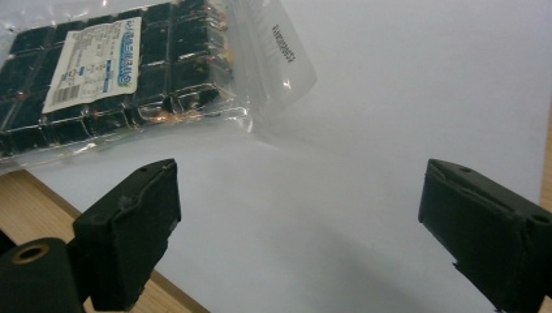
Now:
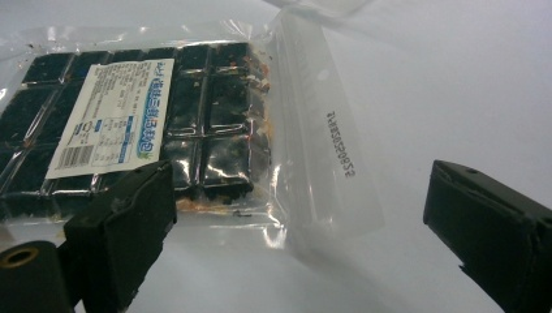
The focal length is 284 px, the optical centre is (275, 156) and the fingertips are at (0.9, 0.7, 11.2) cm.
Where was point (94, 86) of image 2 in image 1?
[73, 46]
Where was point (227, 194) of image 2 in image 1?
[197, 101]
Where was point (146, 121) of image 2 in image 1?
[123, 62]
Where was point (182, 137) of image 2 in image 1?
[155, 67]
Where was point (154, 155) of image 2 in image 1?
[132, 84]
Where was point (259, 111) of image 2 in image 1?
[219, 43]
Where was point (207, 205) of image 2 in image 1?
[182, 113]
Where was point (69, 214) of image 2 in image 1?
[67, 139]
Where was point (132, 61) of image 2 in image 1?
[104, 24]
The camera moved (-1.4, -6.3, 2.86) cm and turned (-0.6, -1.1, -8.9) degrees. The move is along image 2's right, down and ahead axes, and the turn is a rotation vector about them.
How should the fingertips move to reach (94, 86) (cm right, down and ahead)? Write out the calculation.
Match in image 1: (73, 46)
Lens distortion: small
With the camera's turn undone = (73, 46) rotated by (0.6, 1.1, 8.9) degrees = (100, 15)
Disparity in y = 15 − 86 = -71 px
Pixels from centre = 15 − 156 = -141 px
Depth = (focal length × move down − pixels from centre × move ahead) ÷ disparity = (284 × (-6.3) − (-141) × 2.86) ÷ (-71) = (-1789.2 − (-403.26)) ÷ (-71) = -1385.94 ÷ (-71) = 19.5 cm
Right of the camera = (x − centre x) × depth ÷ focal length = (94 − 275) × 19.5 ÷ 284 = -12.4 cm
Down from the camera = (y − centre y) × depth ÷ focal length = (86 − 156) × 19.5 ÷ 284 = -4.8 cm
From the fingertips = (right, down, depth) − fingertips = (-12.4, -4.8, 19.5) − (0.9, 0.7, 11.2) = (-13.3, -5.5, 8.3) cm
Would closing now pinch that exact spot? no
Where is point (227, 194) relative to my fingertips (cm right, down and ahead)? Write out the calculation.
Match in image 1: (197, 101)
Lens distortion: small
With the camera's turn undone = (197, 101) rotated by (0.6, 1.1, 8.9) degrees = (212, 87)
Disparity in y = 87 − 194 = -107 px
Pixels from centre = 87 − 156 = -69 px
Depth = (focal length × move down − pixels from centre × move ahead) ÷ disparity = (284 × (-6.3) − (-69) × 2.86) ÷ (-107) = (-1789.2 − (-197.34)) ÷ (-107) = -1591.86 ÷ (-107) = 14.9 cm
Right of the camera = (x − centre x) × depth ÷ focal length = (227 − 275) × 14.9 ÷ 284 = -2.5 cm
Down from the camera = (y − centre y) × depth ÷ focal length = (194 − 156) × 14.9 ÷ 284 = 2.0 cm
From the fingertips = (right, down, depth) − fingertips = (-2.5, 2.0, 14.9) − (0.9, 0.7, 11.2) = (-3.4, 1.3, 3.7) cm
Would closing now pinch that exact spot? no
